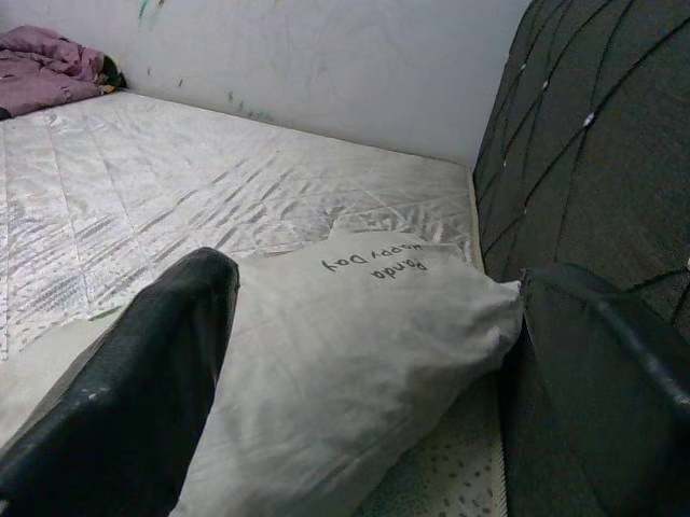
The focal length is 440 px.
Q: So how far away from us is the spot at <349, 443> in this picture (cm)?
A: 37.2 cm
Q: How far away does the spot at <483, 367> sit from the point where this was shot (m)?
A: 0.510 m
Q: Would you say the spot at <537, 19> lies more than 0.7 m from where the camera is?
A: yes
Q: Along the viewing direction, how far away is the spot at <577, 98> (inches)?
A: 22.4 in
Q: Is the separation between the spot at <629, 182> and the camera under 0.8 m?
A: yes
